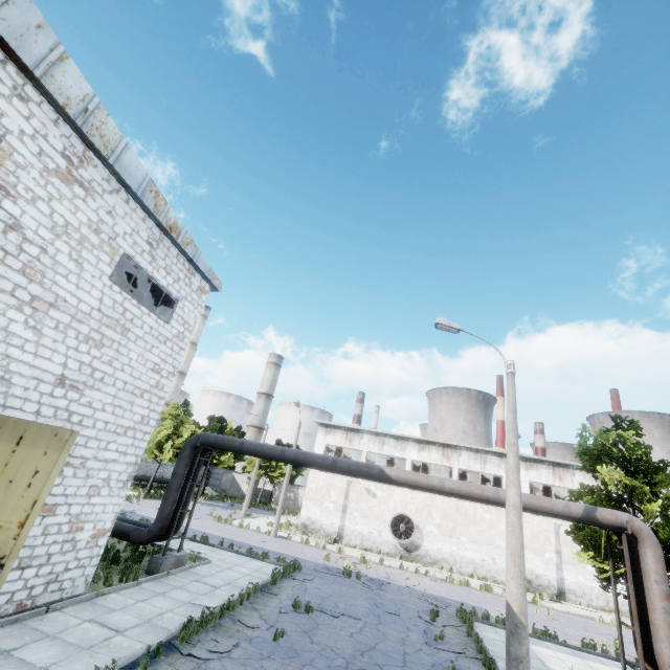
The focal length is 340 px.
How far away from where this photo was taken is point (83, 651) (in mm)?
7273

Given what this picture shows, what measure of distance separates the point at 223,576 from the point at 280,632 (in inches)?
219

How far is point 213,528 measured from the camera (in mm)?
24359

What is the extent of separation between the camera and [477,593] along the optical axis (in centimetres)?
2170

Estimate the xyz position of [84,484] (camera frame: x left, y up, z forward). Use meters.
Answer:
(7.26, -4.32, 9.70)

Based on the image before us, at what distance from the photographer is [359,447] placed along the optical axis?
1260 inches

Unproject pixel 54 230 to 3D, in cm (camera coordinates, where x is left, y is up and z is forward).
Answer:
(692, 257, 828)

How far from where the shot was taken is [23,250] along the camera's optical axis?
25.2 feet

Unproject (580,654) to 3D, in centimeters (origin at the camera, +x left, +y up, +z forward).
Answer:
(-1030, -1342, 1405)

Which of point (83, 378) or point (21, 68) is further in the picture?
point (83, 378)

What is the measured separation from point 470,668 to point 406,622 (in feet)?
11.1

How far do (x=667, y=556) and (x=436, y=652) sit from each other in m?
8.46

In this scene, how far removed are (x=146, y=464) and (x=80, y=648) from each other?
3993 cm

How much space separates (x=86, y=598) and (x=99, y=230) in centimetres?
1047

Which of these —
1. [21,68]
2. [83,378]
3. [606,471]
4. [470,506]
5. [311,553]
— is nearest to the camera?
[21,68]

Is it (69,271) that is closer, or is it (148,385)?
(69,271)

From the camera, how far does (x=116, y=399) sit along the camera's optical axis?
34.4ft

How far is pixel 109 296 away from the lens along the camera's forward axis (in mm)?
9898

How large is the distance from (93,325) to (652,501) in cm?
2075

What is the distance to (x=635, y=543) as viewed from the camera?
11383 millimetres

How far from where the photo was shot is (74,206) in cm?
869

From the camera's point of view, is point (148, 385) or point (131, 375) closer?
point (131, 375)

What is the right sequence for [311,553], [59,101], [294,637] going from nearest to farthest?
[59,101]
[294,637]
[311,553]
